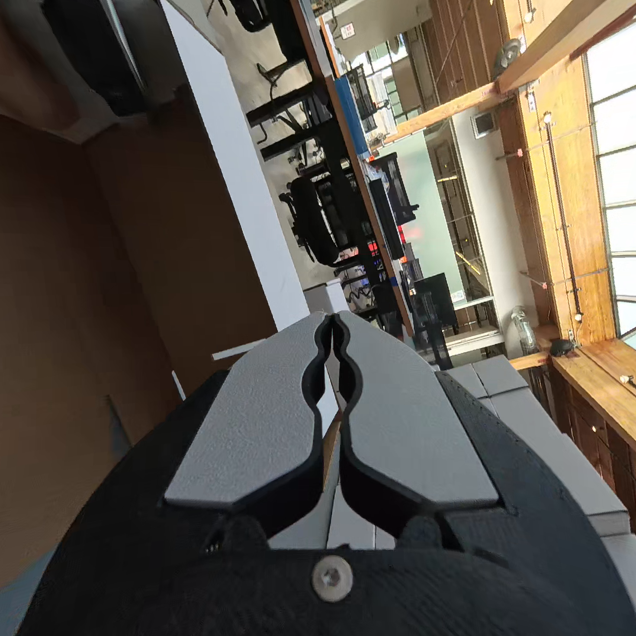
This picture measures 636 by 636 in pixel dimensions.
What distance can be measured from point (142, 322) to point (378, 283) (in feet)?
5.27

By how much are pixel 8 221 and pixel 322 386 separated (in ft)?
0.55

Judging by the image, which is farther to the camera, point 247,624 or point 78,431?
point 78,431

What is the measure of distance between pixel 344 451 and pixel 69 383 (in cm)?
15.6

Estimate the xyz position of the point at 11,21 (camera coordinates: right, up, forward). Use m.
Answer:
(-0.095, 0.091, 0.118)

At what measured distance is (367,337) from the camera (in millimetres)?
109

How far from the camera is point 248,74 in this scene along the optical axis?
3.33m

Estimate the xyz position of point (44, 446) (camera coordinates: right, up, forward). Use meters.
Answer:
(-0.115, -0.055, 0.150)

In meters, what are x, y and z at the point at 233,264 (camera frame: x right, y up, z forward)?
(-0.044, 0.028, 0.191)

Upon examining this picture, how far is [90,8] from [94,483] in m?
0.18

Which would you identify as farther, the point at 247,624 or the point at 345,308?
the point at 345,308

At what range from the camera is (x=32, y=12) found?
0.12 meters

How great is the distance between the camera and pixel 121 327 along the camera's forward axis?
20.7 centimetres

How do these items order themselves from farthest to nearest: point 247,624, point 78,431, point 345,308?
point 345,308, point 78,431, point 247,624

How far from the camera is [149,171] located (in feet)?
0.67

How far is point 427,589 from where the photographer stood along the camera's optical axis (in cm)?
4.6

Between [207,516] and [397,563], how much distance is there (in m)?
0.03

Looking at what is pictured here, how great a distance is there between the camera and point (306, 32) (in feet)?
4.70

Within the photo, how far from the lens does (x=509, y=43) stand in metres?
5.02

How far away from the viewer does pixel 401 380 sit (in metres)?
0.09

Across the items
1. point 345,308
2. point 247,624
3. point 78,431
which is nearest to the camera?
point 247,624

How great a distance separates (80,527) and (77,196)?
20.6cm
